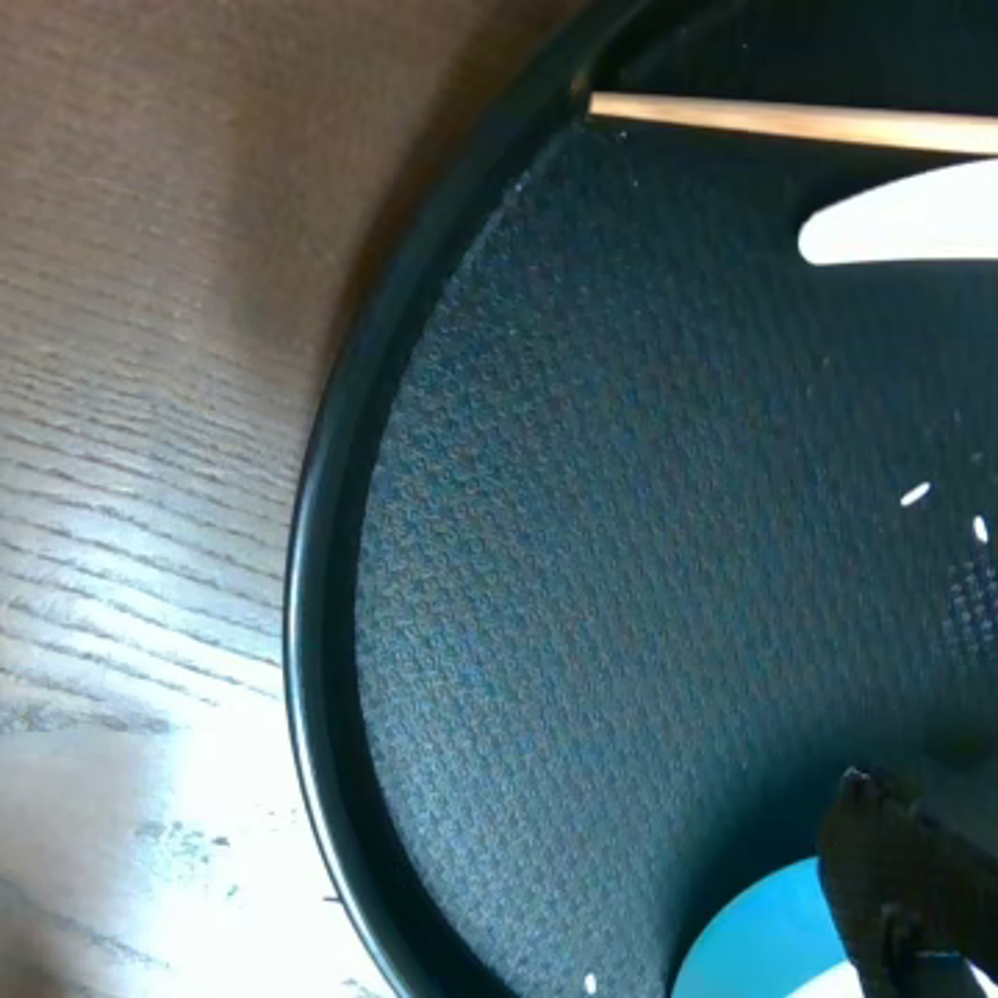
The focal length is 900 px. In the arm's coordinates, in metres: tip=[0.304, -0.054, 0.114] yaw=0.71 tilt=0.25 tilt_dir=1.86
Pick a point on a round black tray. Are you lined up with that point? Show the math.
Round black tray: pixel (636, 619)
Where the gripper would land: (345, 534)
Gap right in the image ≈ 0.073 m
Gap up in the image ≈ -0.026 m
Image right, in the arm's axes = (cos(yaw), sin(yaw)) = (cos(0.71), sin(0.71)) = (0.758, 0.652)
Image up, in the arm's axes = (-sin(yaw), cos(yaw)) = (-0.652, 0.758)
Move = gap right × image right + gap up × image up = 0.073 × (0.758, 0.652) + (-0.026) × (-0.652, 0.758) = (0.072, 0.028) m
Target = tip + move = (0.304, -0.054) + (0.072, 0.028) = (0.376, -0.026) m
Distance to move = √(0.072² + 0.028²) = 0.077 m
Lined up (within 0.02 m)? 0.077 ≥ 0.02, so no
